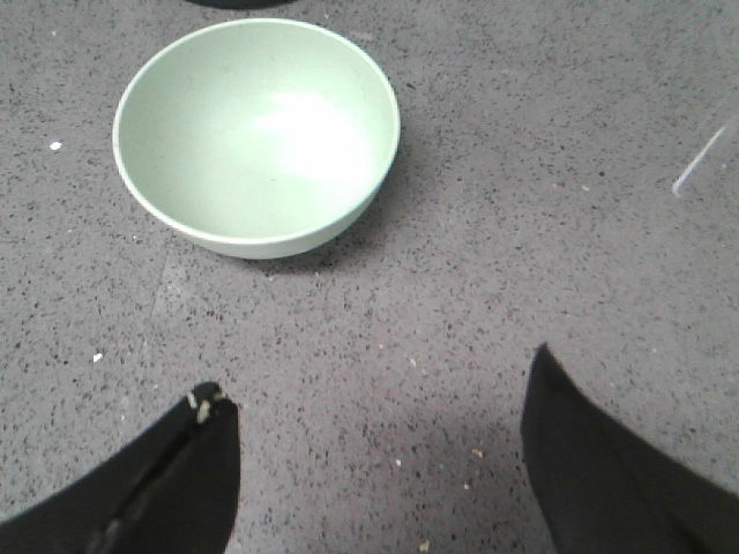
Which of the surface at (x=642, y=504) and the surface at (x=688, y=357) is at the front, depth-wise?
Options: the surface at (x=642, y=504) | the surface at (x=688, y=357)
the surface at (x=642, y=504)

Looking at this photo, is the surface at (x=286, y=147) farther from the camera than the surface at (x=147, y=483)?
Options: No | Yes
Yes

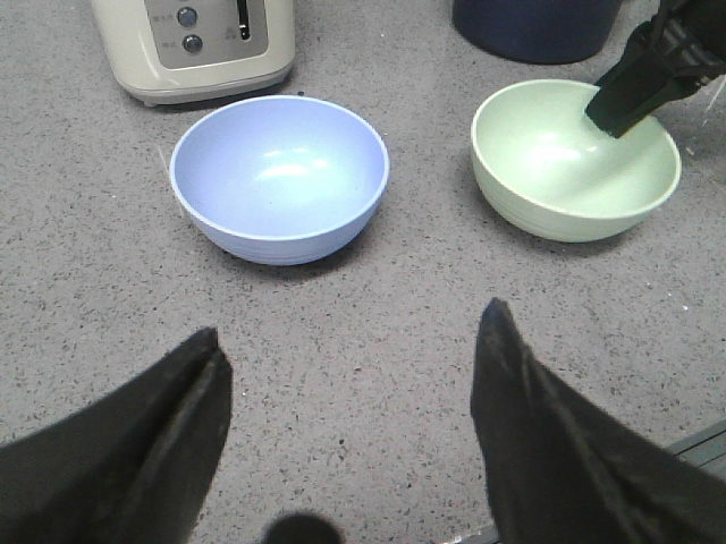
Which of the surface at (x=38, y=433) and the surface at (x=133, y=296) is at the front, depth-wise?
Options: the surface at (x=38, y=433) | the surface at (x=133, y=296)
the surface at (x=38, y=433)

Looking at this photo, is the surface at (x=245, y=475) farther from the camera than the surface at (x=415, y=190)?
Options: No | Yes
No

